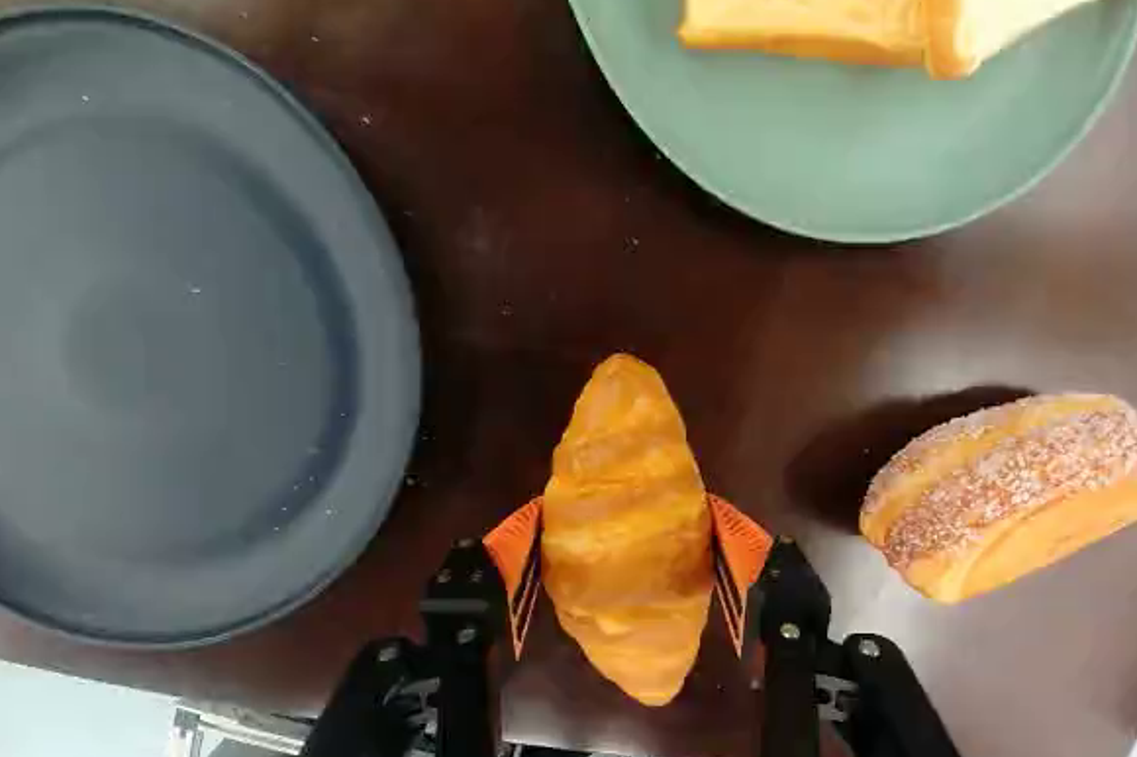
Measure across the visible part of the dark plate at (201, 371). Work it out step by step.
True span ≈ 24.5 cm
Edge pixels: (201, 40), (201, 644)
Span in the image = 644 - 40 = 604 px
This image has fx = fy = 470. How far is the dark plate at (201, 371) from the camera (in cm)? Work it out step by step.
Depth = focal length · true span / span in the image = 470 · 24.5 / 604 = 19.1 cm
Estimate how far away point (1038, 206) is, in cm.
21.5
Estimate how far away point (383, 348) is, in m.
0.191
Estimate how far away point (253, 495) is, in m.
0.206
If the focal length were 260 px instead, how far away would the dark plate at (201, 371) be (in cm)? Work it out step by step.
Depth = focal length · true span / span in the image = 260 · 24.5 / 604 = 10.5 cm
